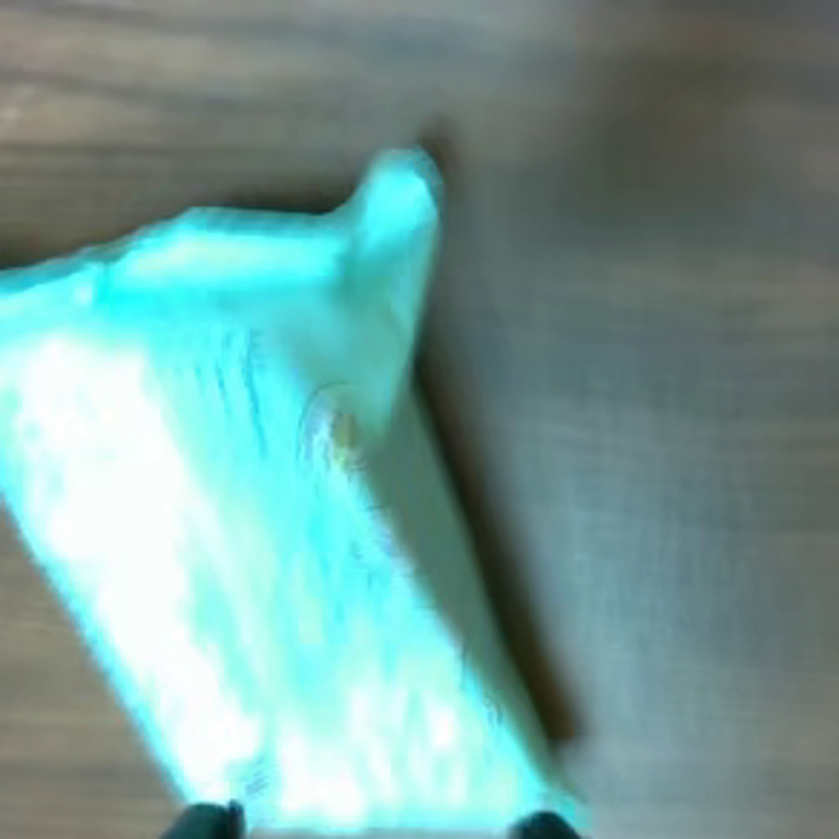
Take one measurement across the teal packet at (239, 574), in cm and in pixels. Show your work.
Actual size ≈ 10.6 cm
Endpoints: (167, 222), (292, 830)
Apparent size = √((292 − 167)² + (830 − 222)²) = 621 px
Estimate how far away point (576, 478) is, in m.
0.15
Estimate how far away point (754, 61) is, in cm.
11.2
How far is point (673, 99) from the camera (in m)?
0.12
